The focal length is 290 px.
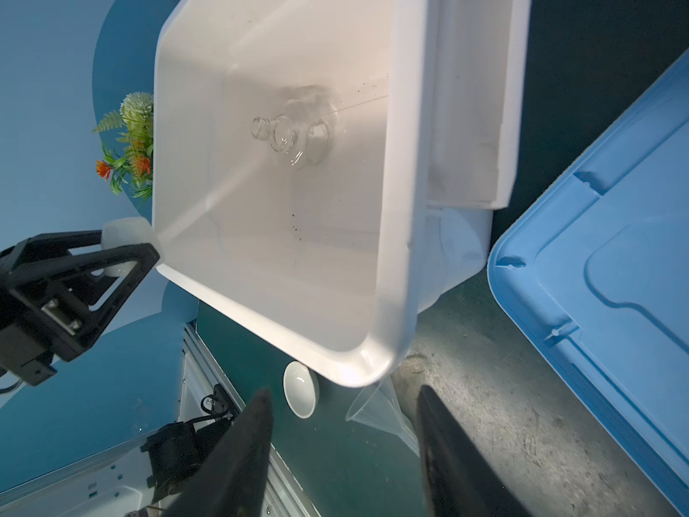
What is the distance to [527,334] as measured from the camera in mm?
213

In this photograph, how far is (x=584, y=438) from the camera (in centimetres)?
21.1

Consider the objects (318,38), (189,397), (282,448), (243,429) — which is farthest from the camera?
(189,397)

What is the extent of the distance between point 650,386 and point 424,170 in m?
0.20

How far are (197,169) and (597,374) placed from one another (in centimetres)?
40.3

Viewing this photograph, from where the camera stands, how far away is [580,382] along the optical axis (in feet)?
0.66

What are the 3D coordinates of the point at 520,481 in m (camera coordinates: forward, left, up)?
(0.240, -0.136, -0.161)

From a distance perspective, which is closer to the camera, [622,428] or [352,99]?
[622,428]

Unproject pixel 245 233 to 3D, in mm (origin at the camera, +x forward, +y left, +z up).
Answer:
(374, 129, 31)

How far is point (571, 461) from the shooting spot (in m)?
0.22

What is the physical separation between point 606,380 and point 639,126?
14.9 centimetres

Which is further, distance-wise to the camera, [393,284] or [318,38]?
[318,38]

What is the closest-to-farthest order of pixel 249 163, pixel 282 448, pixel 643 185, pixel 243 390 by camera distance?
pixel 643 185 → pixel 249 163 → pixel 282 448 → pixel 243 390

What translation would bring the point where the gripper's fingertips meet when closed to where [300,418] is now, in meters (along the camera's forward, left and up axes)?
(0.340, 0.061, -0.172)

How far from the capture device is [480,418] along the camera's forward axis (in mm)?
258

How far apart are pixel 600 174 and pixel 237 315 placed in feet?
0.81

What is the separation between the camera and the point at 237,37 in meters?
0.27

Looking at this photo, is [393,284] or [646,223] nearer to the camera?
[393,284]

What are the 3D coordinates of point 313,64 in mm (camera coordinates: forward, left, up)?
(290, 33, 189)

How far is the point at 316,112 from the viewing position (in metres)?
0.34

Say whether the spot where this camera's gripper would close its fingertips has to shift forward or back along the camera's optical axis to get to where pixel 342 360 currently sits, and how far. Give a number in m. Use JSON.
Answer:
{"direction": "forward", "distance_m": 0.027}

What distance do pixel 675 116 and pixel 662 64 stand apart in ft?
0.11

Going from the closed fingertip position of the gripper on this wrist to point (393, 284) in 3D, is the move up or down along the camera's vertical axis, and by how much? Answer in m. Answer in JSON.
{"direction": "up", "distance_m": 0.036}

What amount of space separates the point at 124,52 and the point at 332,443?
70.7 centimetres

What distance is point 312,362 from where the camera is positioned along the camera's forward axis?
13.8cm

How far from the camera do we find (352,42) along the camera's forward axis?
25.3 centimetres

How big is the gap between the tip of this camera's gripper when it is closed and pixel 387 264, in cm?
4.7
